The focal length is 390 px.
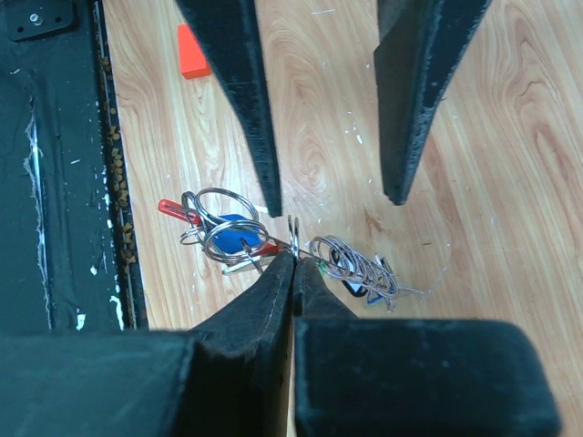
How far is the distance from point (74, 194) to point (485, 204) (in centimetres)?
36.1

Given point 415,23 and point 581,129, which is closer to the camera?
point 415,23

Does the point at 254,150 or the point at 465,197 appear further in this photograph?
the point at 465,197

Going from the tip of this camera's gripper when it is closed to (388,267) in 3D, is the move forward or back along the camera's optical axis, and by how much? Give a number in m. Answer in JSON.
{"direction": "forward", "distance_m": 0.163}

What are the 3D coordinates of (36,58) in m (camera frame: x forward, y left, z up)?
(0.397, 0.252, 0.159)

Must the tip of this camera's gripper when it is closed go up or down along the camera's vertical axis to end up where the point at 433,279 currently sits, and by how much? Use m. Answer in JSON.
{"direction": "down", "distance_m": 0.032}

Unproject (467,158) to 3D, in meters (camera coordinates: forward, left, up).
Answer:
(0.319, -0.148, 0.050)

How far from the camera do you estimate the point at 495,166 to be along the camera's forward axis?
0.315 meters

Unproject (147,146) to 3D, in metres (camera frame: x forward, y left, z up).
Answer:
(0.365, 0.132, 0.067)

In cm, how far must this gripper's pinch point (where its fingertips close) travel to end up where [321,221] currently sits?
18.1

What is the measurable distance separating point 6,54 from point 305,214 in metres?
0.345

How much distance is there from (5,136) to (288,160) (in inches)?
10.87

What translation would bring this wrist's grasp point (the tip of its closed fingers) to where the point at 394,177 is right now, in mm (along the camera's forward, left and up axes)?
(-22, -32, 31)

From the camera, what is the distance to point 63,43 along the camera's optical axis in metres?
0.397

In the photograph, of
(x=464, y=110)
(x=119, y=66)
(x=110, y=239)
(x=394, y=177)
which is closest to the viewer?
(x=394, y=177)

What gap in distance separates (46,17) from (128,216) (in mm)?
225

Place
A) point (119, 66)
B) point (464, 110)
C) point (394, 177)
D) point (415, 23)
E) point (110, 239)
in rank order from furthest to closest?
point (119, 66)
point (110, 239)
point (464, 110)
point (394, 177)
point (415, 23)

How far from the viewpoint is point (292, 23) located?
0.367 meters

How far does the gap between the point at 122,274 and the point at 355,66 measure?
278mm

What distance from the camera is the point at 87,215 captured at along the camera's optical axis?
14.22 inches

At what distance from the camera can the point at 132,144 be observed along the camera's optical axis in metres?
0.368

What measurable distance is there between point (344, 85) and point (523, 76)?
154 millimetres

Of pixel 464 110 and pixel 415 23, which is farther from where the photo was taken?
pixel 464 110

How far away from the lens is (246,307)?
0.312 feet

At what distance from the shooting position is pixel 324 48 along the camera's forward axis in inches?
14.05

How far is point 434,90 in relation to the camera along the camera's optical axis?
0.103 metres

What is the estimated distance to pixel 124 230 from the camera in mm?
359
